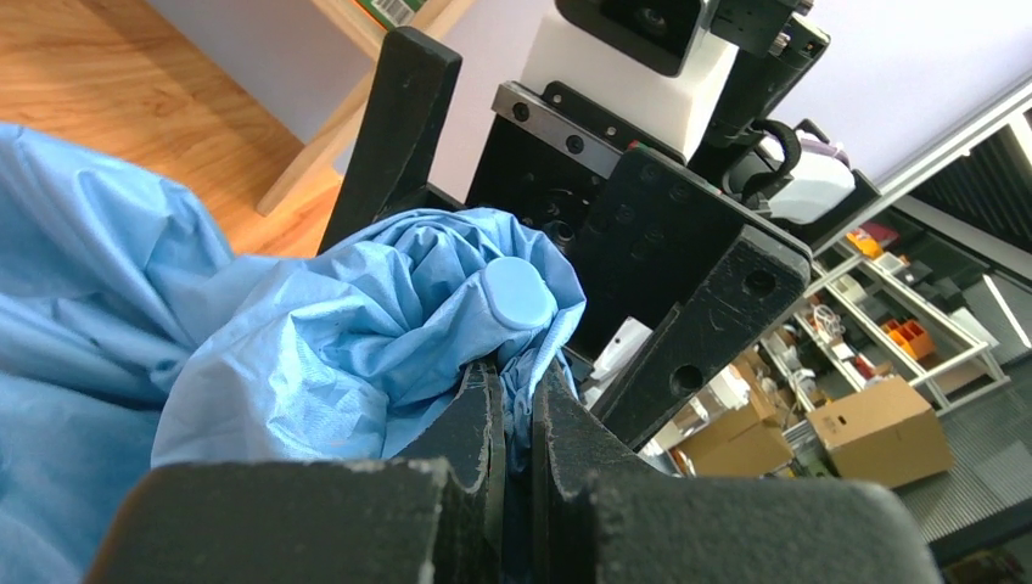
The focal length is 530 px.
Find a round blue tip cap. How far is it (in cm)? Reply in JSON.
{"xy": [517, 292], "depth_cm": 12.2}
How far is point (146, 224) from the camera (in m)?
0.16
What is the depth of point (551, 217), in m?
0.18
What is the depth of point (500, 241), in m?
0.14
